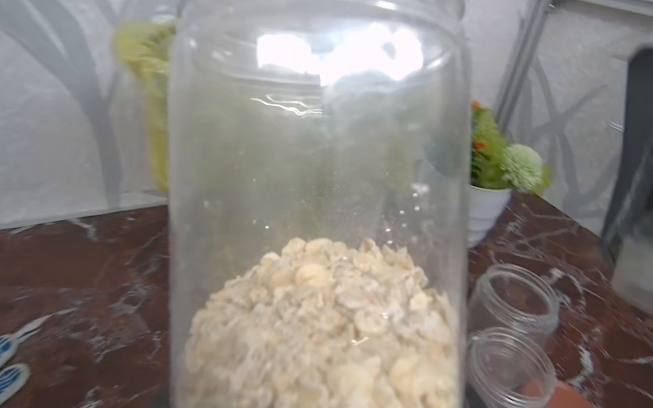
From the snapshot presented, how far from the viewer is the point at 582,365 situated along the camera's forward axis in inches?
20.12

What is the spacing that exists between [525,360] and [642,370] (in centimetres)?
30.0

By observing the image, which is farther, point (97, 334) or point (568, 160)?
point (568, 160)

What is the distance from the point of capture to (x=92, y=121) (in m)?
0.563

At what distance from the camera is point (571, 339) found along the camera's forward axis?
0.542 m

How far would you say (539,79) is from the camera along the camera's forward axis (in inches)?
33.84

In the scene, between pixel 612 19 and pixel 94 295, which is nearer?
pixel 94 295

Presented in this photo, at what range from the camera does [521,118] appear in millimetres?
909

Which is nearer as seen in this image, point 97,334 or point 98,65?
point 97,334

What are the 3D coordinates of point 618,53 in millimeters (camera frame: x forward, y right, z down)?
(724, 532, -259)

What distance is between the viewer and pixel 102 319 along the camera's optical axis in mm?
460

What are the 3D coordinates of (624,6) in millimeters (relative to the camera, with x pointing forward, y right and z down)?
(684, 519, -322)

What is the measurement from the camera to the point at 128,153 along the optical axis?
0.609 meters

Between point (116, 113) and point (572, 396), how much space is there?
654 mm

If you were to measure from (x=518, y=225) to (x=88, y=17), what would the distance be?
0.736 meters

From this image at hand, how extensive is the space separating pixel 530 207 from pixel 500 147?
0.279m

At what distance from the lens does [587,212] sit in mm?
818
